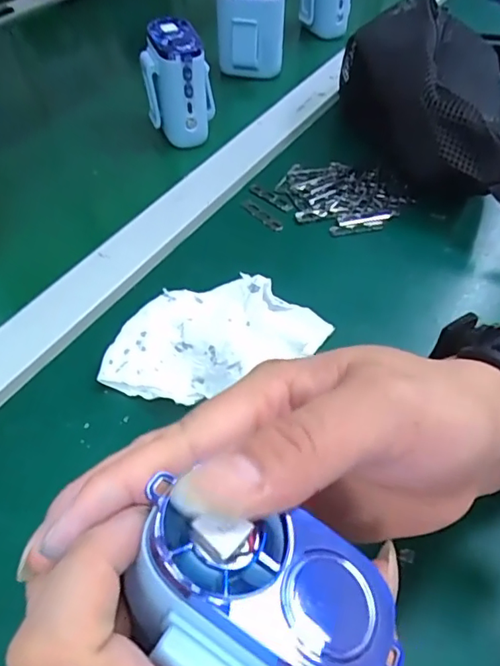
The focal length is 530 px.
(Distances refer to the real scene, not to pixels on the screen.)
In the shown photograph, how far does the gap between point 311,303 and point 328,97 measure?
0.817 feet

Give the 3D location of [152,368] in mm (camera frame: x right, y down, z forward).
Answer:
(-57, 21, 306)

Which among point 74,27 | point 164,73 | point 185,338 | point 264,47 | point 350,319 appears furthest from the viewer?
point 74,27

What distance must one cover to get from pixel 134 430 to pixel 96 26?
714 millimetres

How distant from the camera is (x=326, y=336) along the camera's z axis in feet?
1.07

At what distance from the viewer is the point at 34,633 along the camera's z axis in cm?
10.3

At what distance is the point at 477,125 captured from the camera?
37.3 centimetres

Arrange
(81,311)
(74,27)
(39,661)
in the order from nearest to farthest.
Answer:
(39,661), (81,311), (74,27)

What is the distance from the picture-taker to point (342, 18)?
0.64 metres

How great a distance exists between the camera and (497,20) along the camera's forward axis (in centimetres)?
71.9

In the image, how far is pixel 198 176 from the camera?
44.1cm

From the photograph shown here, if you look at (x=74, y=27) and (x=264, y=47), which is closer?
(x=264, y=47)

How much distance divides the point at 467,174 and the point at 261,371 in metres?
0.28

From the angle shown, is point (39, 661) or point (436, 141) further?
point (436, 141)

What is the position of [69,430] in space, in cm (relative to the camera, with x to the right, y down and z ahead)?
(-9.9, 5.4, 28.5)

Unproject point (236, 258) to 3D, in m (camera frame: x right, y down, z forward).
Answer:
(-0.010, -0.055, 0.396)

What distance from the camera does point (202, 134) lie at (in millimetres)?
484

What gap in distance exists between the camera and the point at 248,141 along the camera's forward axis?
0.48 meters

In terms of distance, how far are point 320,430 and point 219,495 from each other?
0.099ft

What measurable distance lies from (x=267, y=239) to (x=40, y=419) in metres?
0.21

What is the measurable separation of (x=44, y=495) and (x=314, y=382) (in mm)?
174

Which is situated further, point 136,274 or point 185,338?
point 136,274

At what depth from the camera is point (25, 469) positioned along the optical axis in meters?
0.27
